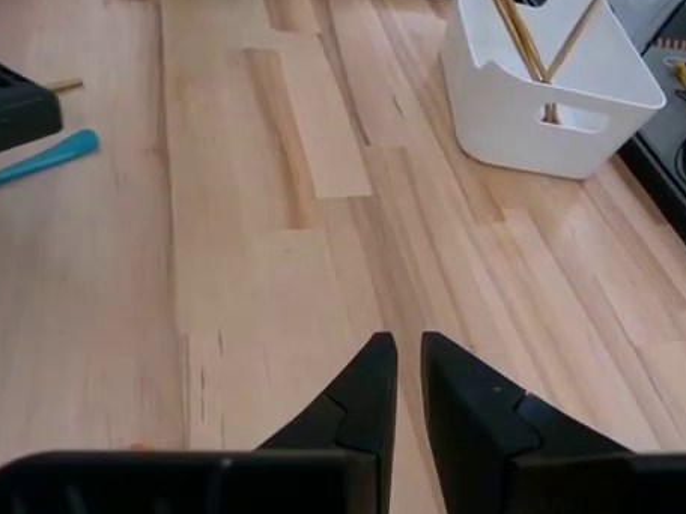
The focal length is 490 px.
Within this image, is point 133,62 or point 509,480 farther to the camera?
point 133,62

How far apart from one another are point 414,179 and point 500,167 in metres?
0.081

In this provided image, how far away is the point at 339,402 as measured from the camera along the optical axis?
0.231ft

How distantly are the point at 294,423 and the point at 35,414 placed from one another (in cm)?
21.2

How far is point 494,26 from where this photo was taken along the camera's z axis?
0.440 m

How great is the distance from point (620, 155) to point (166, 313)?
408mm

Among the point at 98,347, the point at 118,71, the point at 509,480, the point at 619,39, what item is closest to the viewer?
the point at 509,480

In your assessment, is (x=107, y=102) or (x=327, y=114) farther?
(x=327, y=114)

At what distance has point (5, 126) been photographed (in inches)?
7.82

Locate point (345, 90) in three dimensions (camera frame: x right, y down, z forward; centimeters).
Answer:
(0.3, -14.0, 41.4)

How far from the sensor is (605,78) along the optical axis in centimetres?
39.9

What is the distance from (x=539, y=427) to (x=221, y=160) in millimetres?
311

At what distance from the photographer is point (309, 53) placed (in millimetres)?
437

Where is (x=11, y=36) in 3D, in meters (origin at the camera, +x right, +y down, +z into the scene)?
(-0.245, -0.163, 0.375)

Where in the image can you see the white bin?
[549, 75]

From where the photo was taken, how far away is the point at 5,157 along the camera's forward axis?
0.307 m

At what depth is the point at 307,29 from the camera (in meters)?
0.460

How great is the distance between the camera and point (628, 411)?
0.912 feet
